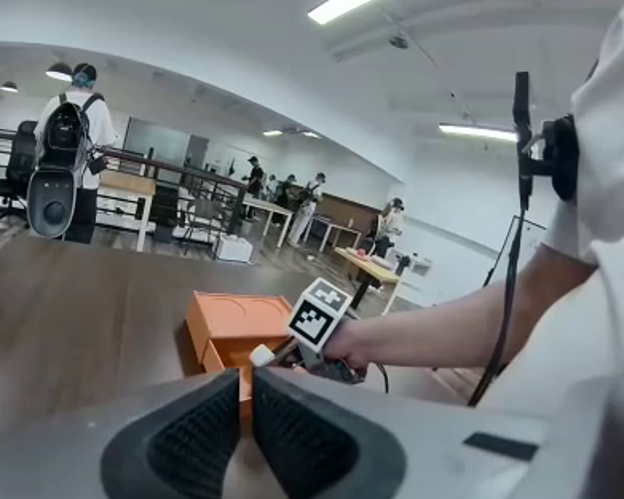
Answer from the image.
Input: What's the distance from my viewpoint to the surface at 305,204, in m?
Output: Roughly 5.11 metres
Input: From the surface at 42,284, how far is the surface at 454,329, in m?
Output: Roughly 0.78 metres
Input: Compared with the box located at 227,319, is the surface at 224,211 farther from the camera? (yes/no)
Output: Yes
